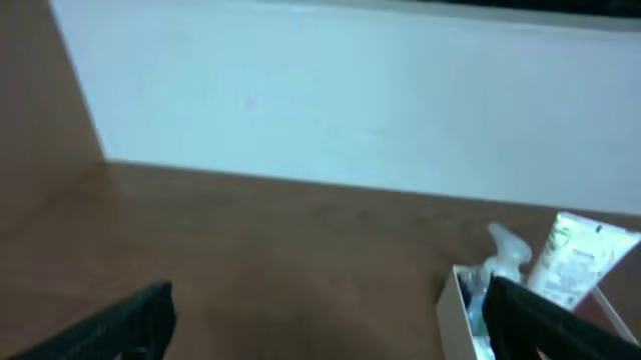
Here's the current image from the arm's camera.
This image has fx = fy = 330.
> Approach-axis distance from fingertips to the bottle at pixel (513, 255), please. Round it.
Roughly 22 cm ahead of the tips.
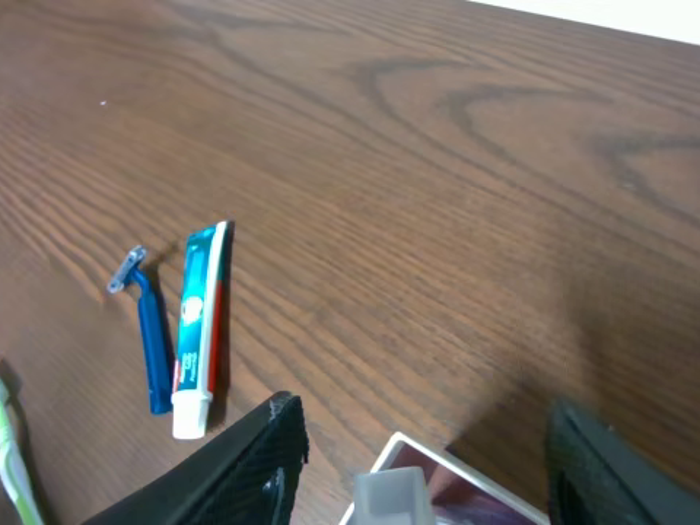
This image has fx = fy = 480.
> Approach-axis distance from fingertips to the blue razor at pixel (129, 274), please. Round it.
Roughly 22 cm ahead of the tips.
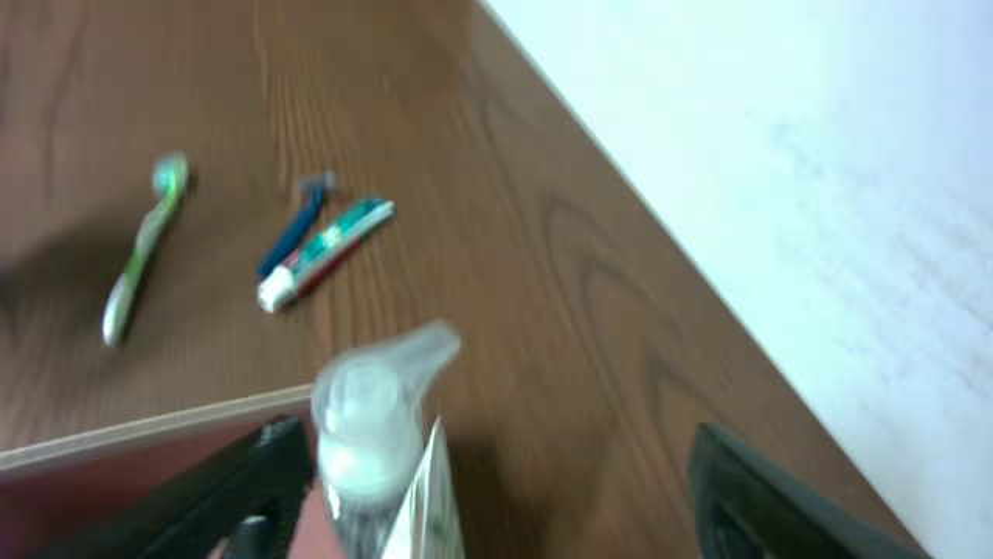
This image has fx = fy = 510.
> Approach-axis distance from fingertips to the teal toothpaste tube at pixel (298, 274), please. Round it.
Roughly 28 cm ahead of the tips.
